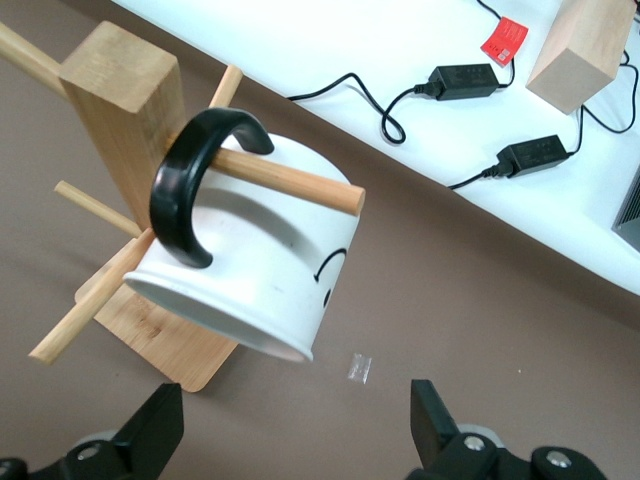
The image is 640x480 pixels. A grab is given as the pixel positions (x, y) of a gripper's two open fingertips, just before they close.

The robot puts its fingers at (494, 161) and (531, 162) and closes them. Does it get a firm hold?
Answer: No

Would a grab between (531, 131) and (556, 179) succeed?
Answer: Yes

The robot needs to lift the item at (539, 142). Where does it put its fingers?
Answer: [[511, 142], [530, 179]]

